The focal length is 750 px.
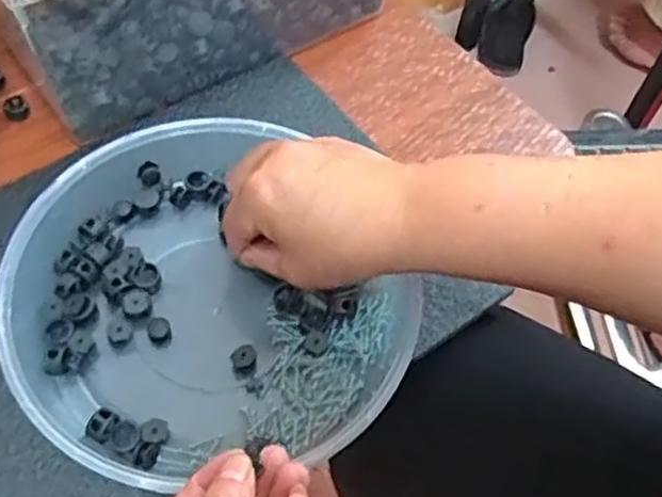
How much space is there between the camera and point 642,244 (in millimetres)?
337

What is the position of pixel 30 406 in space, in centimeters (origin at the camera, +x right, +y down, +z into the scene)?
(-14.9, 7.8, 36.9)

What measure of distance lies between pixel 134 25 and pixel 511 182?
0.339 metres

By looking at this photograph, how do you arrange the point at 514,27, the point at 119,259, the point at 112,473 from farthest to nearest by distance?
the point at 514,27, the point at 119,259, the point at 112,473

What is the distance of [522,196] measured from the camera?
1.168 feet

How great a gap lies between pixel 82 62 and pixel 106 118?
0.205 feet

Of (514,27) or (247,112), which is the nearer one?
(247,112)

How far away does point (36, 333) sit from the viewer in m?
0.425

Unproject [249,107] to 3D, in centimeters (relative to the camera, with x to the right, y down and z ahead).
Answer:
(-5.9, -10.2, 54.0)

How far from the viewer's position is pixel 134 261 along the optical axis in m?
0.453

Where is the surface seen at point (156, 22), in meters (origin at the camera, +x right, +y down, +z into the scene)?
(-0.129, -0.166, 0.546)

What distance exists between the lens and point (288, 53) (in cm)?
57.4

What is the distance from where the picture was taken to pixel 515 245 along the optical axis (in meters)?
0.357

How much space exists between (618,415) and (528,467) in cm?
6.5

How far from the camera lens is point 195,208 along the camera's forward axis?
48.8cm

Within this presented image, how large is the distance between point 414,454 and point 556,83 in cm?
103.3

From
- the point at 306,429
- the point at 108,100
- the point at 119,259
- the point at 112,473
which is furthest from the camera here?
the point at 108,100

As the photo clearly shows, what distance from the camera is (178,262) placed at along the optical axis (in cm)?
46.2

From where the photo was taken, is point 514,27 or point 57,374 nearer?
point 57,374

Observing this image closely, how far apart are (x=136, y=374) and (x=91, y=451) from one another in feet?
0.200

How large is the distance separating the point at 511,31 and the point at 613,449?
1006 mm

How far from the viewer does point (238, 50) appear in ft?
1.799

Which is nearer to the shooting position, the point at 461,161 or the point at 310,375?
the point at 461,161
